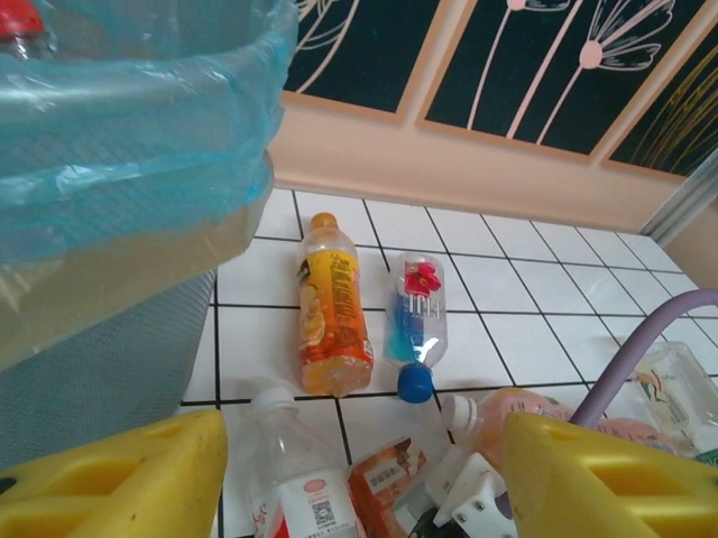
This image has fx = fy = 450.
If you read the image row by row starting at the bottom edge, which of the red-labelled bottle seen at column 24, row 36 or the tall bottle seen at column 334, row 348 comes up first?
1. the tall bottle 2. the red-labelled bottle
1. the tall bottle
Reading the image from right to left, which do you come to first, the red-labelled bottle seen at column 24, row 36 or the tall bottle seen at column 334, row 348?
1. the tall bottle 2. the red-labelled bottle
1. the tall bottle
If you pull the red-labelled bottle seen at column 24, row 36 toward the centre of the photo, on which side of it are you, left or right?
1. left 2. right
2. right
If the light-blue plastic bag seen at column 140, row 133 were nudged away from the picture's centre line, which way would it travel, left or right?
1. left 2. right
1. left
